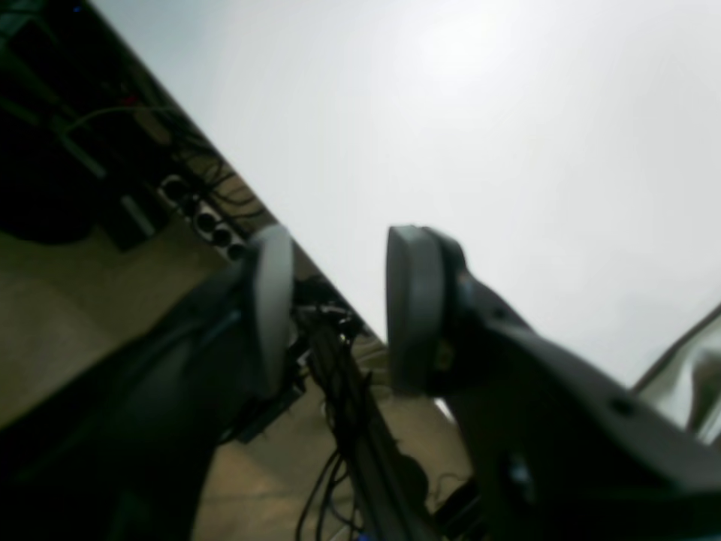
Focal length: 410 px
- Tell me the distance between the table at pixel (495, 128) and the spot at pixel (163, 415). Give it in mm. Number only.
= 165
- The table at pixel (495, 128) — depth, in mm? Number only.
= 176
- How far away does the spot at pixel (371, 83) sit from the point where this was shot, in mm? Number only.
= 160
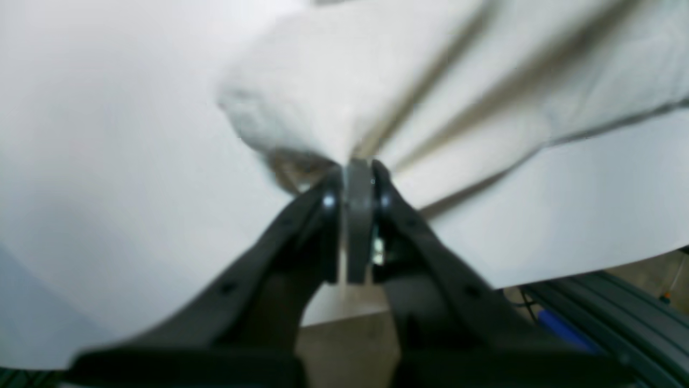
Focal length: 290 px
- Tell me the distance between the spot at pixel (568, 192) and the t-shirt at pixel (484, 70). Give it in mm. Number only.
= 100
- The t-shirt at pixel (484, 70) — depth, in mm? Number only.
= 148
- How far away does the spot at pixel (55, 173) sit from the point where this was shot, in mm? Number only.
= 162
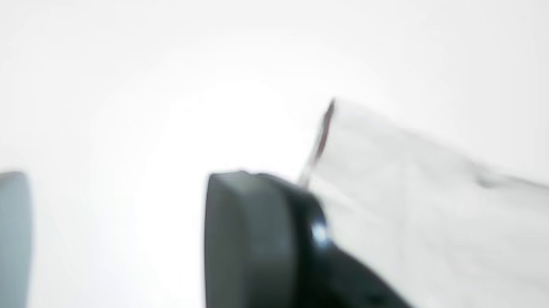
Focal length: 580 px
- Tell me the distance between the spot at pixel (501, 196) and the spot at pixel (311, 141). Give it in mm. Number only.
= 86
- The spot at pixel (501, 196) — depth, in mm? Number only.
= 290
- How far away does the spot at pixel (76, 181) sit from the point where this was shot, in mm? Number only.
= 249
